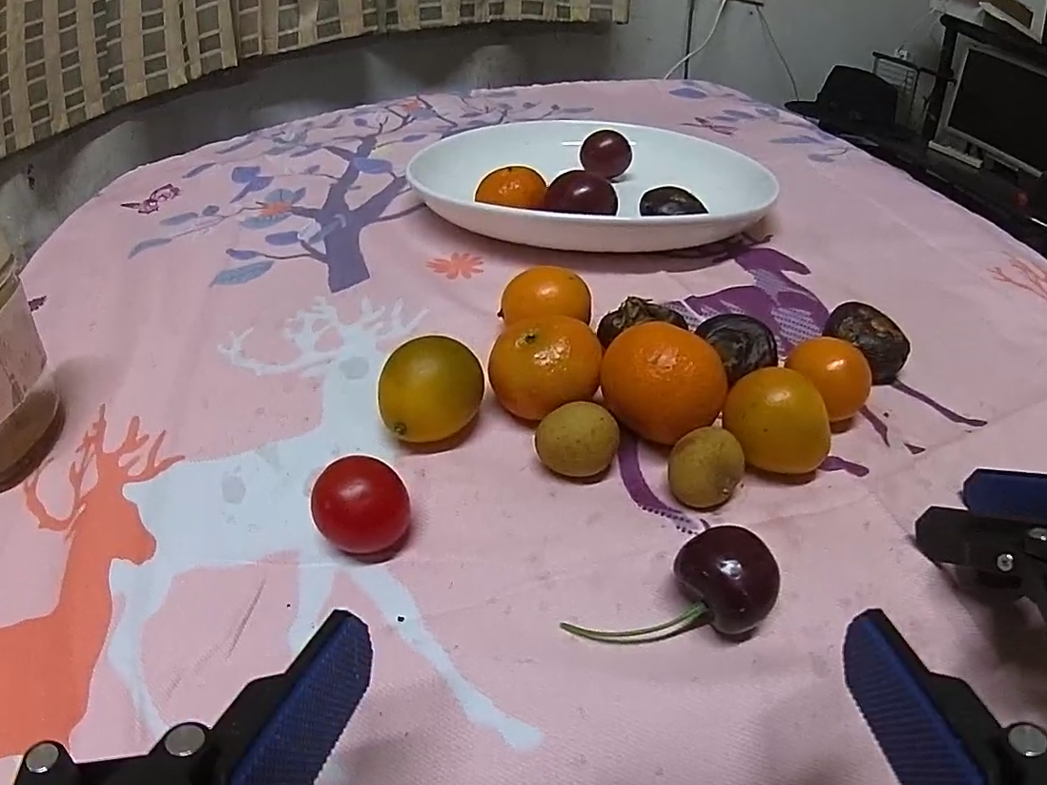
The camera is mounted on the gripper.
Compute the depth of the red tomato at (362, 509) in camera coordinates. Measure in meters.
0.161 meters
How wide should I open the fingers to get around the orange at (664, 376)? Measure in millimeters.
44 millimeters
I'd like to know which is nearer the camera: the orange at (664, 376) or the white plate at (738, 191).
The orange
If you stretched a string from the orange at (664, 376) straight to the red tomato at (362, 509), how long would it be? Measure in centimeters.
10.5 centimeters
